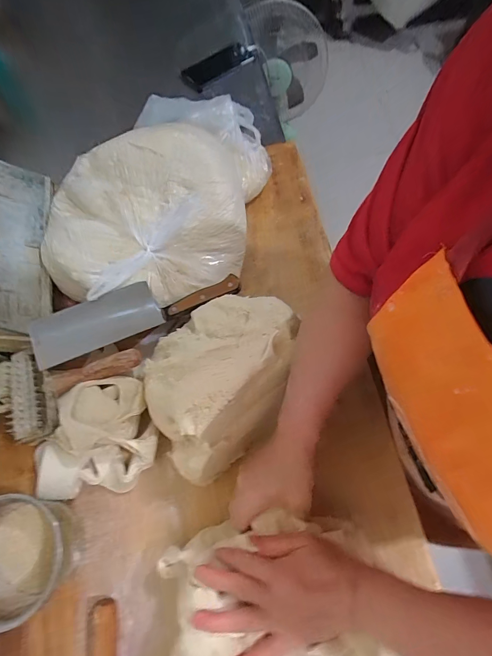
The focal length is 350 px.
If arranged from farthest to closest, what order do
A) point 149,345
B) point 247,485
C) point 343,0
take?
point 343,0 > point 149,345 > point 247,485

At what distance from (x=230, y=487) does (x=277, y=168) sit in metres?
0.547

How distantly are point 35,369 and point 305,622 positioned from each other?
45.1 cm

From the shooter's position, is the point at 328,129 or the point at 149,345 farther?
the point at 328,129

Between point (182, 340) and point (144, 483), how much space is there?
20.7 centimetres

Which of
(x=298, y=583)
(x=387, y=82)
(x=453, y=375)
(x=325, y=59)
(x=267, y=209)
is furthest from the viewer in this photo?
(x=387, y=82)

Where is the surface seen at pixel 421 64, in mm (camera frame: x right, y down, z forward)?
(695, -1041, 1432)

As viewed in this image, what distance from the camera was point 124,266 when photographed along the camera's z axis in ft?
1.738

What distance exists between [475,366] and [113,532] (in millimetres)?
476

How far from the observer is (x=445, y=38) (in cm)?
139.7

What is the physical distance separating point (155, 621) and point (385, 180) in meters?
0.555

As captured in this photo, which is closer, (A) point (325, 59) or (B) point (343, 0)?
(A) point (325, 59)

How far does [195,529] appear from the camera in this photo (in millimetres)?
465

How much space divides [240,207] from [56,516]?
50.4cm

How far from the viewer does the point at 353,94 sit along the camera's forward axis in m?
1.410

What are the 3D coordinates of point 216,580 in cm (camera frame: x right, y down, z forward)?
(-3.0, 25.5, 35.1)

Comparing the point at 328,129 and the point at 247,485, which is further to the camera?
the point at 328,129

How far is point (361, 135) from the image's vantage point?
61.55 inches

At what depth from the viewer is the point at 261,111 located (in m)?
0.745

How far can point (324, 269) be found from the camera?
0.588 metres

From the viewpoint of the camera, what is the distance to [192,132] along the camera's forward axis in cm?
55.7

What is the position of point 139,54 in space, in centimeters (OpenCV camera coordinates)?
(-30.8, -78.5, 103.4)

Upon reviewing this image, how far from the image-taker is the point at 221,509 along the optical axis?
471 millimetres
